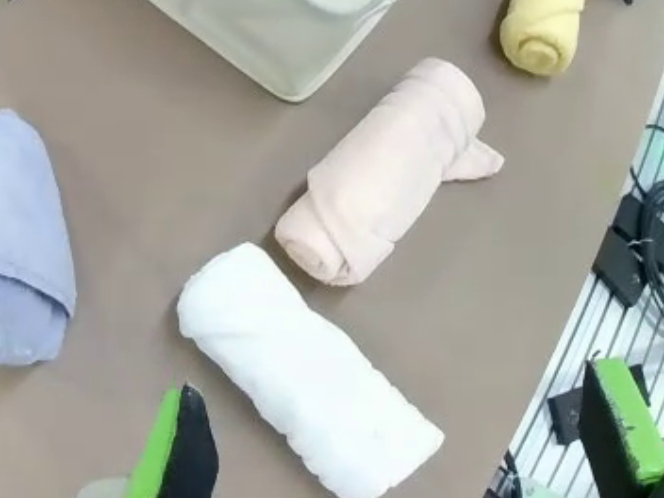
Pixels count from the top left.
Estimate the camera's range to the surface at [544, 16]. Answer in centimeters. 64 cm
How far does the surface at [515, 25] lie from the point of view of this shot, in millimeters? 647 mm
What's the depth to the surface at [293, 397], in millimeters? 466 mm
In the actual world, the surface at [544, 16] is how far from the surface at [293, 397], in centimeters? 45 cm
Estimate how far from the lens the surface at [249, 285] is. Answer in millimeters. 477 mm
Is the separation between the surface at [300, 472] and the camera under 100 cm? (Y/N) Y
